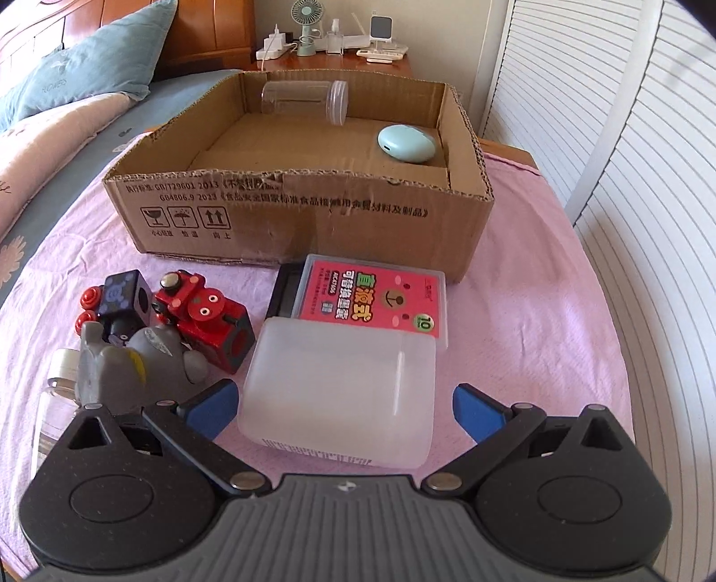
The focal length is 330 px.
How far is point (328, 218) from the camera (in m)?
0.186
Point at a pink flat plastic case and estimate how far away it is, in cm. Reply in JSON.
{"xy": [376, 299], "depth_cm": 19.2}
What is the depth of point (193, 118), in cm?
25.9
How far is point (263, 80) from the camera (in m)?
0.321
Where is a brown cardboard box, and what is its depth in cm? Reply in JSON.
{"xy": [291, 214], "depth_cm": 18.7}
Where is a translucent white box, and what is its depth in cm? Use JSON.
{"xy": [340, 394], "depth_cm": 13.8}
